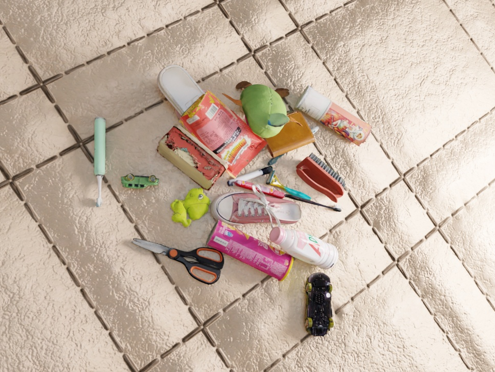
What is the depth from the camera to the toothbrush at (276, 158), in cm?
129.5
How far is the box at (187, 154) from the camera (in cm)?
116.8
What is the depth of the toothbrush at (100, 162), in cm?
114.0
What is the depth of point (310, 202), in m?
1.247
